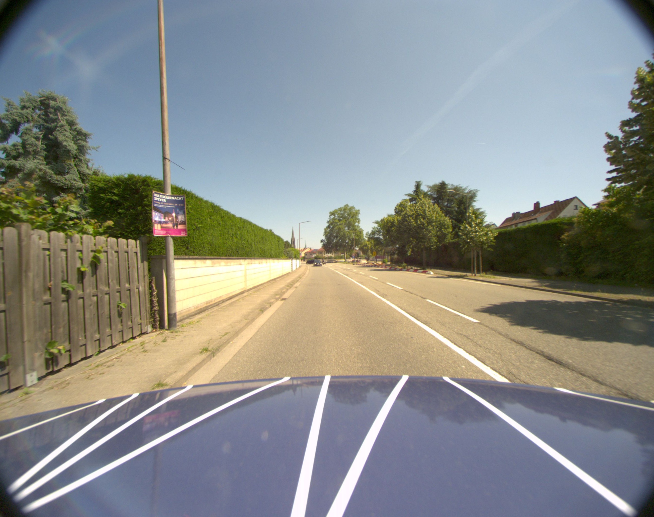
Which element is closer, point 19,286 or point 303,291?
point 19,286

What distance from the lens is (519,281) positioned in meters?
11.8

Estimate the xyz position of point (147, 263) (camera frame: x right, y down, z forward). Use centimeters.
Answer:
(-368, 5, 468)

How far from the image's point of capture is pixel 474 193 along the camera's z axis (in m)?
46.2

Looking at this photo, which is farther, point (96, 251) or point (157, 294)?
point (157, 294)

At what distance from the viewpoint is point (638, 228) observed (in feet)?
34.1

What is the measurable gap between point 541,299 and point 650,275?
23.5 ft

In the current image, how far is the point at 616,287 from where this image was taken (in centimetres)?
894

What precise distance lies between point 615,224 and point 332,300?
13734mm

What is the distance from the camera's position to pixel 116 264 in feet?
13.1

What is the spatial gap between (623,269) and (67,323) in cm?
1886

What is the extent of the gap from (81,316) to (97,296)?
369mm

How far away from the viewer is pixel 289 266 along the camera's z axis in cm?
2384

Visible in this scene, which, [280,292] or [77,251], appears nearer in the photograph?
[77,251]

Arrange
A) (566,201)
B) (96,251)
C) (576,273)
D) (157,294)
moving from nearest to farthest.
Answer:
(96,251), (157,294), (576,273), (566,201)

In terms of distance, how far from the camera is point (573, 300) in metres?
7.23

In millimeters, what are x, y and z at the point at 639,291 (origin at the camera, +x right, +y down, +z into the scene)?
(10882, 1050, 8026)

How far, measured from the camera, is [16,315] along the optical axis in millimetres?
2622

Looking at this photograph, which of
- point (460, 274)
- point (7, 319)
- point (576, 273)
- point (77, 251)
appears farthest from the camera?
point (460, 274)

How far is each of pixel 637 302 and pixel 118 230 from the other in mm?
14136

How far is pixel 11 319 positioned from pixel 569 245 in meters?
20.8

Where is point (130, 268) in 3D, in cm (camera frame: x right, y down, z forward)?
(-373, 15, 433)

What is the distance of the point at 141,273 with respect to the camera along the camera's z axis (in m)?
4.52
